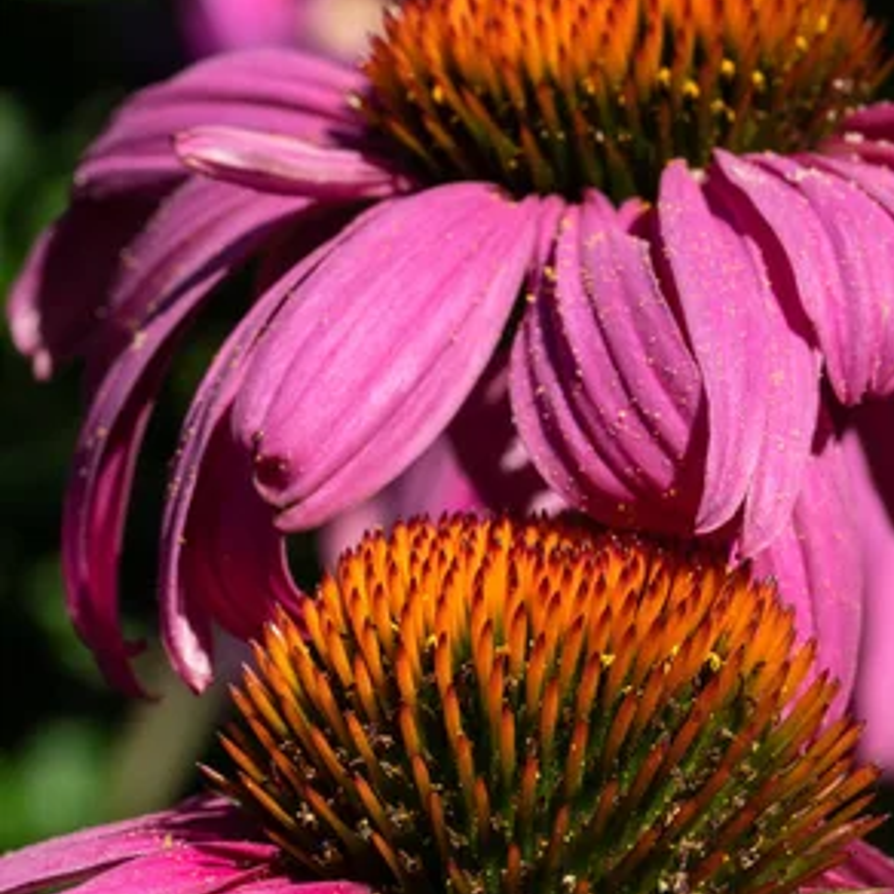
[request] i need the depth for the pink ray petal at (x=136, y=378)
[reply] Approximately 25.3 cm.
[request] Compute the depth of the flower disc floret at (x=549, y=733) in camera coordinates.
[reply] Approximately 23.1 cm.
